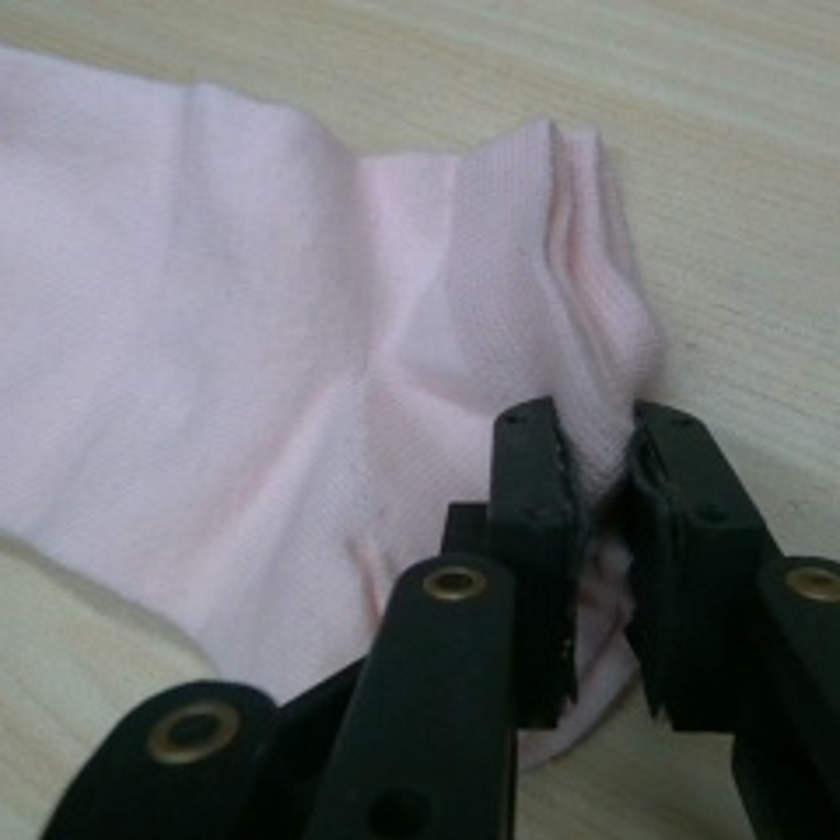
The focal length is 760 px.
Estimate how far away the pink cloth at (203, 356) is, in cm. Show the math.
Physical size: about 7.9 cm
Endpoints: (168, 616), (239, 99)
Size in the image = sqrt((239 - 168)^2 + (616 - 99)^2) = 522 px
Distance from the camera = focal length * physical size / size in the image = 760 * 7.9 / 522 = 11.5 cm
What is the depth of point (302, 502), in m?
0.097
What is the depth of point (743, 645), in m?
0.074
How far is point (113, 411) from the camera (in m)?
0.109
